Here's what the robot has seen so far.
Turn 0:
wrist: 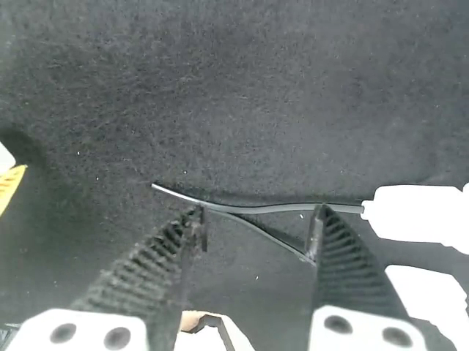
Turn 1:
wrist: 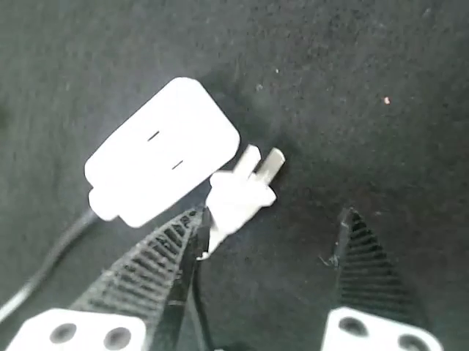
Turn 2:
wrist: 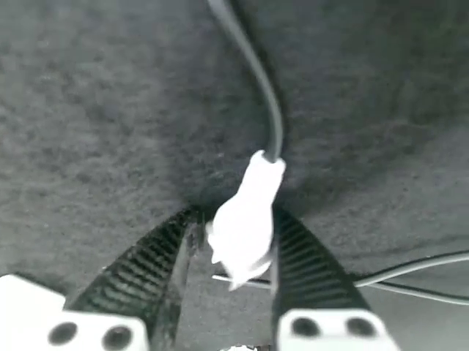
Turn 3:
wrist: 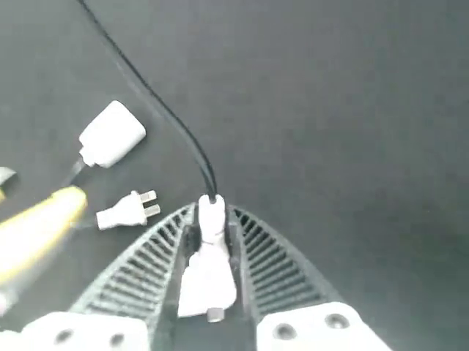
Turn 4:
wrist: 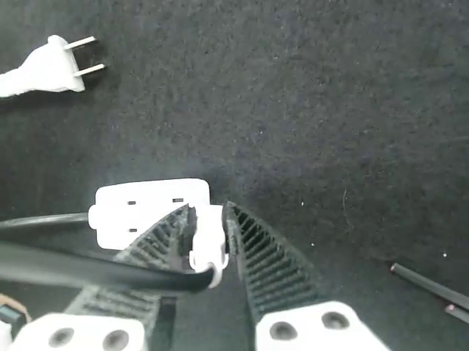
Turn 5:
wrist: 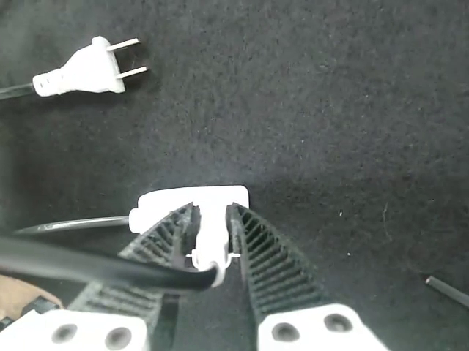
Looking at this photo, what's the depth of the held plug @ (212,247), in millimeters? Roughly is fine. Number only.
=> 117
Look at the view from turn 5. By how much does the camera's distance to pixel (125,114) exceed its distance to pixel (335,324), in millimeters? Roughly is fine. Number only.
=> 82
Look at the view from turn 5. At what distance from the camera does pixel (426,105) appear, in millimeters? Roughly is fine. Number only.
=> 140
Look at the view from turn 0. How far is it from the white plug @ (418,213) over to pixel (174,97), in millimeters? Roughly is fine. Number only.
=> 166
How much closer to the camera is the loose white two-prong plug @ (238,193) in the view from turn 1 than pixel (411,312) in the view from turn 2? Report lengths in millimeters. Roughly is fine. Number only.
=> 79
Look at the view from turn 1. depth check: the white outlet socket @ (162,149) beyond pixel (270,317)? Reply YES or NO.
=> NO
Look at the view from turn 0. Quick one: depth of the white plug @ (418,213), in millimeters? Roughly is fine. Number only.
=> 210
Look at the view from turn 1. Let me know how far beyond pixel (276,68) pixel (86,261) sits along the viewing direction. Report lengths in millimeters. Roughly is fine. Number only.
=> 33
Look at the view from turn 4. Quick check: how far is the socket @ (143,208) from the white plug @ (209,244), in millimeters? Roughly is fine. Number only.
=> 47
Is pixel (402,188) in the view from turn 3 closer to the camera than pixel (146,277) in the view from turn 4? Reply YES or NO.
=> NO
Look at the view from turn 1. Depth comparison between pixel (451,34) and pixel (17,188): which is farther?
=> pixel (17,188)
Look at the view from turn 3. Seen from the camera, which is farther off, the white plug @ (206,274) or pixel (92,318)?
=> white plug @ (206,274)
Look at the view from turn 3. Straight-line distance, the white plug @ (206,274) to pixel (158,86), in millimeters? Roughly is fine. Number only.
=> 234
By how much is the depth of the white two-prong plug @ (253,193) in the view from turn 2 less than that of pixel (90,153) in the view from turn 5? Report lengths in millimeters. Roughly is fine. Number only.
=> 67
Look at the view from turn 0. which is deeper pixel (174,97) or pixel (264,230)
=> pixel (264,230)
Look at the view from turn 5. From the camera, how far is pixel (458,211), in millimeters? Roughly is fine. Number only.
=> 144
